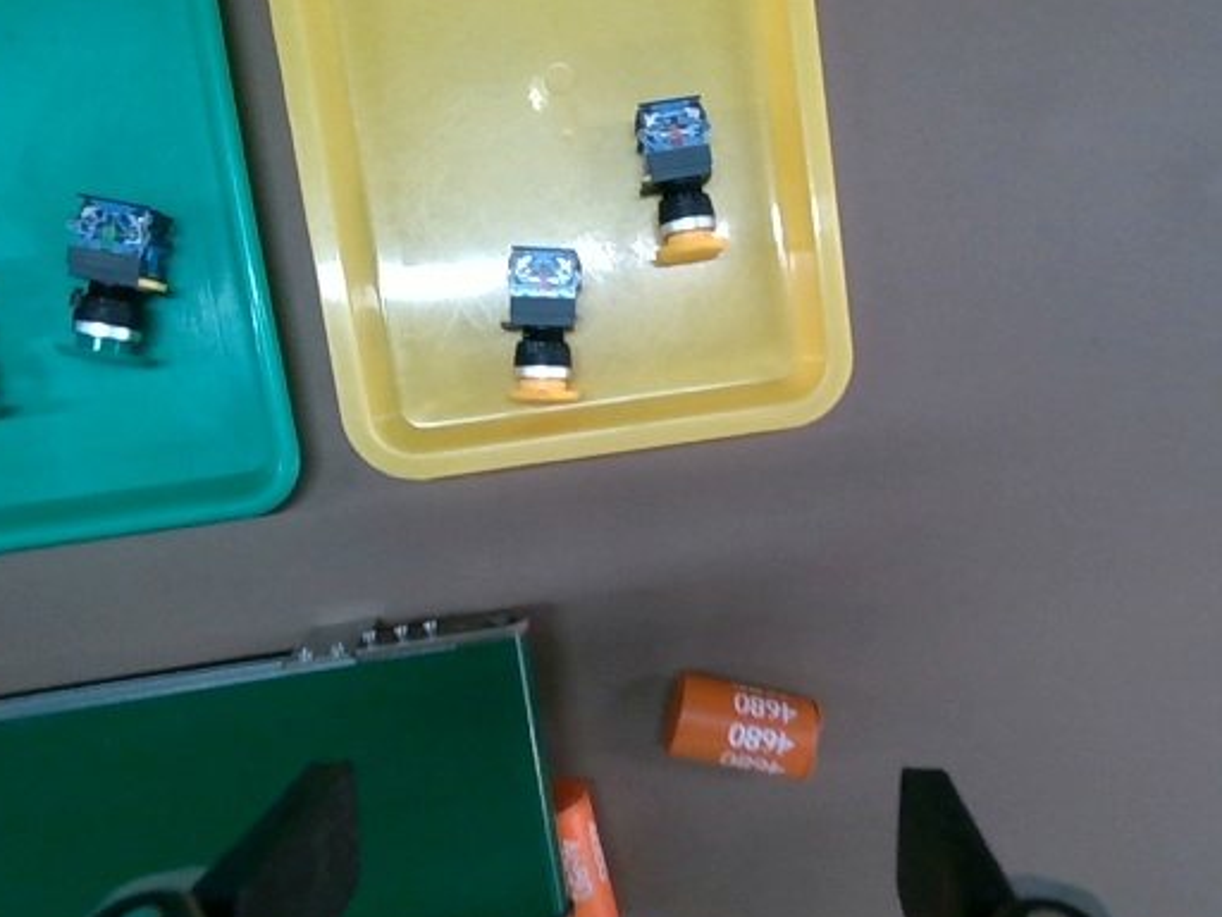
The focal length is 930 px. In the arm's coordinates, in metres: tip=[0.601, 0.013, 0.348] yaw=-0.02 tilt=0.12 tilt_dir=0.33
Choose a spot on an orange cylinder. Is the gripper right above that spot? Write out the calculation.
Orange cylinder: pixel (726, 724)
Spot straight below the gripper: (601, 517)
Error right in the picture ≈ 0.063 m
Error up in the picture ≈ -0.107 m
Picture right, in the arm's axes = (cos(yaw), sin(yaw)) = (cos(-0.02), sin(-0.02)) = (1.000, -0.020)
Picture up, in the arm's axes = (-sin(yaw), cos(yaw)) = (0.020, 1.000)
Move = error right × picture right + error up × picture up = 0.063 × (1.000, -0.020) + (-0.107) × (0.020, 1.000) = (0.061, -0.108) m
Target = tip + move = (0.601, 0.013) + (0.061, -0.108) = (0.662, -0.095) m
Distance to move = √(0.061² + (-0.108)²) = 0.124 m
Lined up (within 0.02 m)? 0.124 ≥ 0.02, so no
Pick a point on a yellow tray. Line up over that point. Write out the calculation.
Yellow tray: pixel (478, 32)
Spot straight below the gripper: (601, 517)
Error right in the picture ≈ -0.059 m
Error up in the picture ≈ 0.256 m
Picture right, in the arm's axes = (cos(yaw), sin(yaw)) = (cos(-0.02), sin(-0.02)) = (1.000, -0.020)
Picture up, in the arm's axes = (-sin(yaw), cos(yaw)) = (0.020, 1.000)
Move = error right × picture right + error up × picture up = -0.059 × (1.000, -0.020) + 0.256 × (0.020, 1.000) = (-0.054, 0.257) m
Target = tip + move = (0.601, 0.013) + (-0.054, 0.257) = (0.547, 0.270) m
Distance to move = √((-0.054)² + 0.257²) = 0.263 m
Lined up to begin with (within 0.02 m)? 0.263 ≥ 0.02, so no
